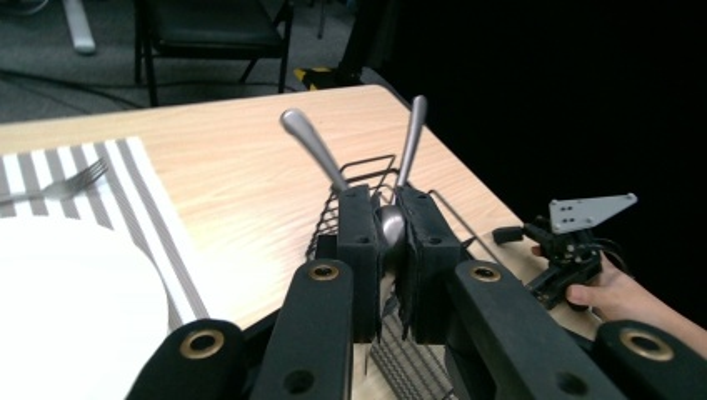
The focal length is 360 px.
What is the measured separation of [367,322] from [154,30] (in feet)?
3.922

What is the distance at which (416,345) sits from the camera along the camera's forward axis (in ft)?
1.240

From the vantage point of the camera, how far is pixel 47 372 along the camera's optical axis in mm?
268

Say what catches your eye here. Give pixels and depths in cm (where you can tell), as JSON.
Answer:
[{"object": "white plate", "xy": [75, 307], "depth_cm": 29.8}, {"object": "wire caddy", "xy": [367, 179]}, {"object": "fork", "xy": [57, 189], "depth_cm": 36.6}]

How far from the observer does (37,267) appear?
0.300 m

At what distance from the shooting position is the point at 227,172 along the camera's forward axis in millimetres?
456

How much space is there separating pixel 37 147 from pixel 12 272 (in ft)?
0.562

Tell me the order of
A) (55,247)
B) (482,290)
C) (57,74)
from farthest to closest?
(57,74), (55,247), (482,290)

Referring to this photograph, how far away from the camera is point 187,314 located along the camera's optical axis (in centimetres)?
33.0

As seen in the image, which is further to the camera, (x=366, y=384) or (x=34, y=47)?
(x=34, y=47)

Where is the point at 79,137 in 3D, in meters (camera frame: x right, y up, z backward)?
(-0.323, 0.074, -0.422)

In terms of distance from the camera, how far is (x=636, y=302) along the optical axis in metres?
0.406

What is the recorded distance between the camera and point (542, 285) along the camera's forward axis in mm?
426

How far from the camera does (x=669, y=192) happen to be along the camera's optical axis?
97.3 cm

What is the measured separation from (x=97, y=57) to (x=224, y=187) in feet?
4.782

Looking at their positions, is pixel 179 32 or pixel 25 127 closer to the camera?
pixel 25 127

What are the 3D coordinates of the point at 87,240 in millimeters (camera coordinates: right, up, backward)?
(-232, -35, -313)

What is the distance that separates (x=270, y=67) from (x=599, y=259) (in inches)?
66.28
